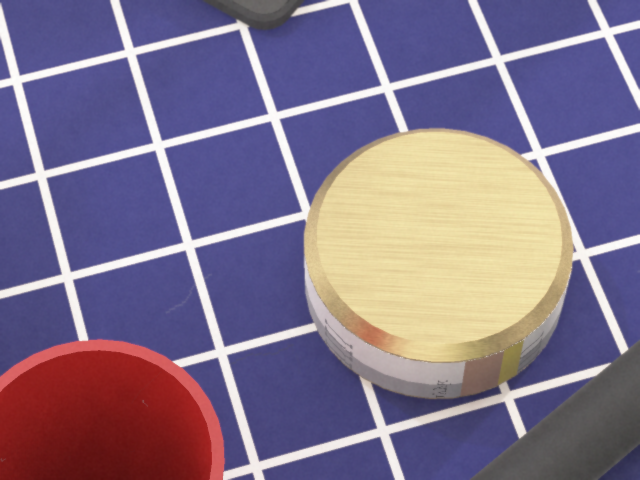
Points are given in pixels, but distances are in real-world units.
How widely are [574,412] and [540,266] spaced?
0.153 ft

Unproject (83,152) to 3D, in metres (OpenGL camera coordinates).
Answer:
(-0.082, 0.030, -0.596)

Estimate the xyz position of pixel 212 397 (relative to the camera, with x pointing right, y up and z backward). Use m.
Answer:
(-0.034, -0.050, -0.549)

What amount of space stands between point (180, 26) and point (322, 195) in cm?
11.1

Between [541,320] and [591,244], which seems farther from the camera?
[591,244]

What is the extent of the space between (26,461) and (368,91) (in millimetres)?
210

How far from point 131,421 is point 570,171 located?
0.660 feet

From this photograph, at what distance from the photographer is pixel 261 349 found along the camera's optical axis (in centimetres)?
55.7

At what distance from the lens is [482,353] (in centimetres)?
52.1

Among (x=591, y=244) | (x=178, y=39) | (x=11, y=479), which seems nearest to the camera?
(x=11, y=479)

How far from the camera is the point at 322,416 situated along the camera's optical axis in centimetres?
54.5

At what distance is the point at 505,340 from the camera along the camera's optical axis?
0.522m

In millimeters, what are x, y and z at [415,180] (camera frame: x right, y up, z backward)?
(31, 19, -548)

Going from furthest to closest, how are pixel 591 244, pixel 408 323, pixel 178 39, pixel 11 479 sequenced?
pixel 178 39
pixel 591 244
pixel 408 323
pixel 11 479

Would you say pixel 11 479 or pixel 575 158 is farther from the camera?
pixel 575 158

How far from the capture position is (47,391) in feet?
1.454

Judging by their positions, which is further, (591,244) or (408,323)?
(591,244)

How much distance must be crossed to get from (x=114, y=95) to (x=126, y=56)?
0.057 ft

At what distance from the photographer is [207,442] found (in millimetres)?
429

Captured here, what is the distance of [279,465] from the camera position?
0.537m

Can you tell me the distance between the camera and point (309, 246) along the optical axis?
539 millimetres

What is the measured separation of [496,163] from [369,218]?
1.81 inches

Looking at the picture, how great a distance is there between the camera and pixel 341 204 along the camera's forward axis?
0.544 meters
